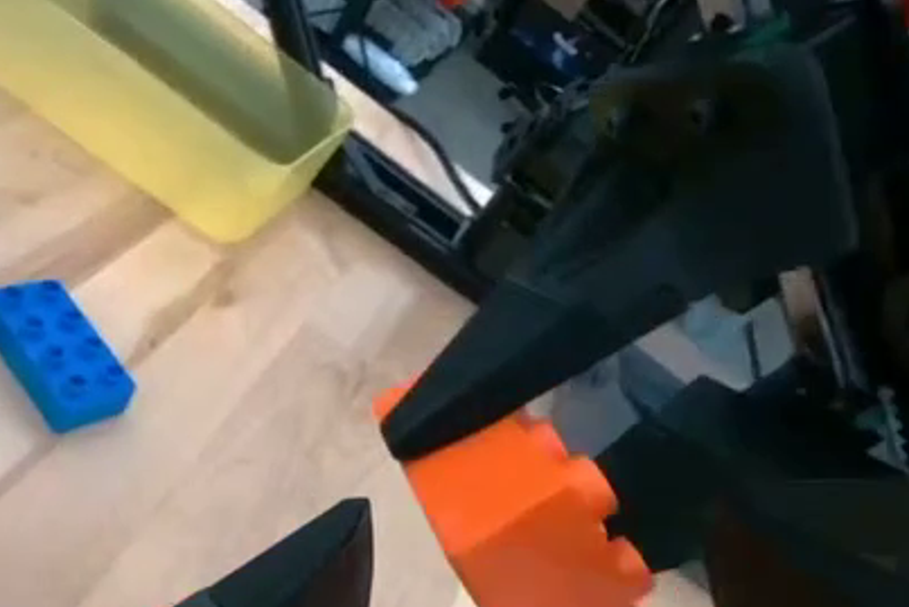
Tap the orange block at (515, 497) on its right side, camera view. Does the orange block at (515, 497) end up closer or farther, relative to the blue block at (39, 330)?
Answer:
Closer
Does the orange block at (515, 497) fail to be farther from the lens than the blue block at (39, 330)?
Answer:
Yes
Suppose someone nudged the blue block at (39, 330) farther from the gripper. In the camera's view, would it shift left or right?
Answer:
Left
